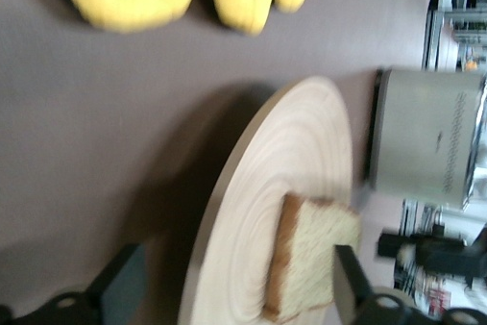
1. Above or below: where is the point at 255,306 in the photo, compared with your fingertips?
Below.
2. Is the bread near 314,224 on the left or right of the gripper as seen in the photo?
right
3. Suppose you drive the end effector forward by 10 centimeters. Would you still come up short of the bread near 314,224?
Yes.
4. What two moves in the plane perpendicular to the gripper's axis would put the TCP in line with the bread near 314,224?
Right by 6.2 centimeters, down by 4.8 centimeters.
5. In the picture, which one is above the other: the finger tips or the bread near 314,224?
The bread near 314,224.
